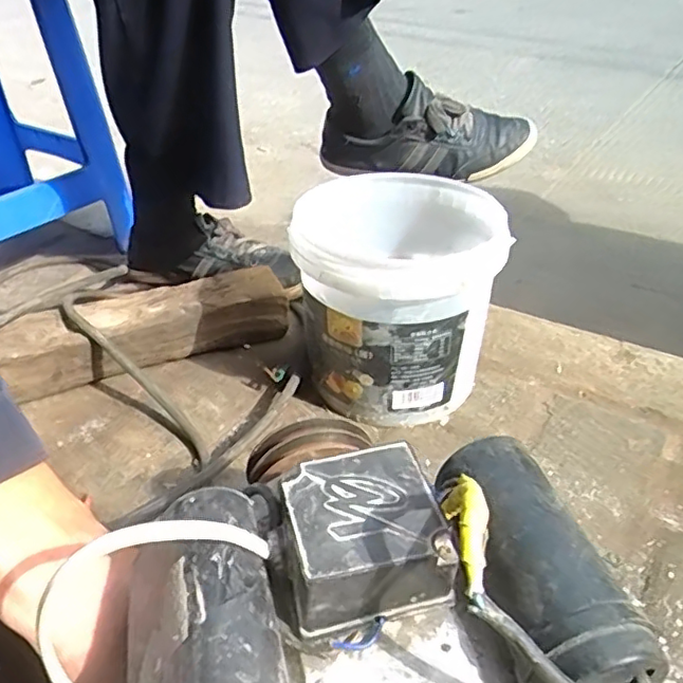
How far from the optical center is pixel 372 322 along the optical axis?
0.559 m

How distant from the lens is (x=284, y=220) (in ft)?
5.180

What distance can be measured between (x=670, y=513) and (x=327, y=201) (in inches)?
16.61

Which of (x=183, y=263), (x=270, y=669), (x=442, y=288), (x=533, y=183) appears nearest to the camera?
(x=270, y=669)

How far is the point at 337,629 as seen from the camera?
276mm

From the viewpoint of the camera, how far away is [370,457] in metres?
0.316

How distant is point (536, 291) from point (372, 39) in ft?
2.112

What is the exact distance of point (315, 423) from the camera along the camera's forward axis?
1.465 ft

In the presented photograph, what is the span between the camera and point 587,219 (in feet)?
4.738

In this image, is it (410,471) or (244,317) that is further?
(244,317)

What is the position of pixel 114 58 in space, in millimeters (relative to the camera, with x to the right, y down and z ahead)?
(-234, -292, 649)

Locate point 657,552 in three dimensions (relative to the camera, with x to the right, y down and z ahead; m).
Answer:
(0.258, 0.172, 0.514)

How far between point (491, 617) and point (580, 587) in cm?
5.3

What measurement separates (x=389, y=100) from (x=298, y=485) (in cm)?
61.4

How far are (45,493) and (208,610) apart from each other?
0.141m

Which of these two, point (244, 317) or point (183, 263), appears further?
point (183, 263)

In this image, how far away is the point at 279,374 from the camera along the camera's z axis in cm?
66.1

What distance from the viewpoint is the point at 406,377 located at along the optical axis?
23.38 inches

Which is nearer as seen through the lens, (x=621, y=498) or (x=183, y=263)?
(x=621, y=498)

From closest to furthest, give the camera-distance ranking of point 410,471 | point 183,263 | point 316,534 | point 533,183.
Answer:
point 316,534 < point 410,471 < point 183,263 < point 533,183

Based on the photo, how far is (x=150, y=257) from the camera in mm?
840

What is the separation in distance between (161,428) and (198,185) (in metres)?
0.276

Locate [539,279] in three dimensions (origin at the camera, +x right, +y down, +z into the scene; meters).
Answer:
(0.385, -0.120, 1.222)
